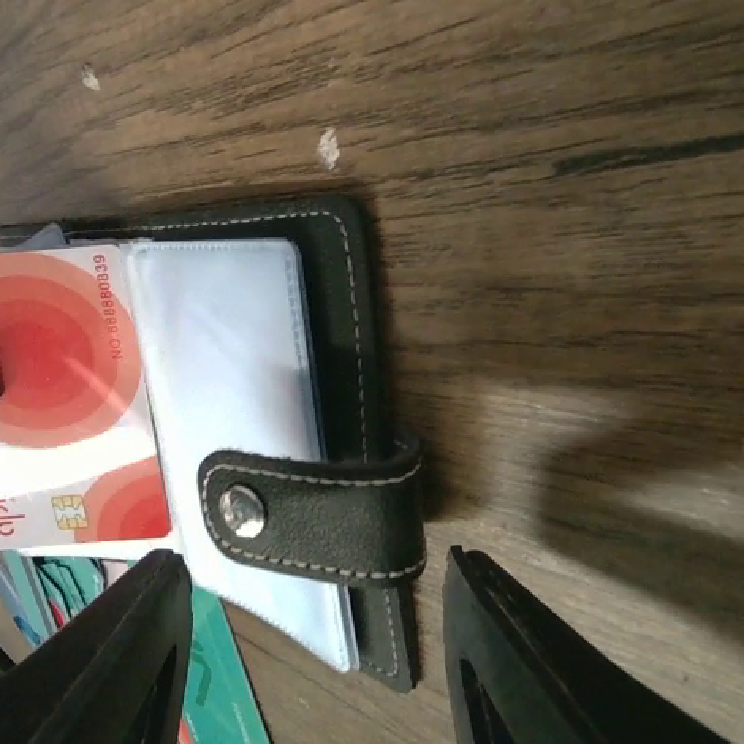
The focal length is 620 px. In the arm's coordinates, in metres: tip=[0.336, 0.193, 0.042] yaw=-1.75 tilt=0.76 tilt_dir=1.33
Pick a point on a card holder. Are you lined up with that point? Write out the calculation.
Card holder: pixel (344, 521)
Spot straight below the gripper: (345, 565)
Gap right in the picture ≈ -0.001 m
Gap up in the picture ≈ 0.008 m
Picture right, in the arm's axes = (cos(yaw), sin(yaw)) = (cos(-1.75), sin(-1.75)) = (-0.178, -0.984)
Picture up, in the arm's axes = (-sin(yaw), cos(yaw)) = (0.984, -0.178)
Move = gap right * picture right + gap up * picture up = -0.001 * (-0.178, -0.984) + 0.008 * (0.984, -0.178) = (0.008, 0.000) m
Goal = tip + move = (0.336, 0.193) + (0.008, 0.000) = (0.344, 0.193) m
Distance to move = sqrt(0.008^2 + 0.000^2) = 0.008 m
Lined up (within 0.02 m)? 0.008 < 0.02, so yes
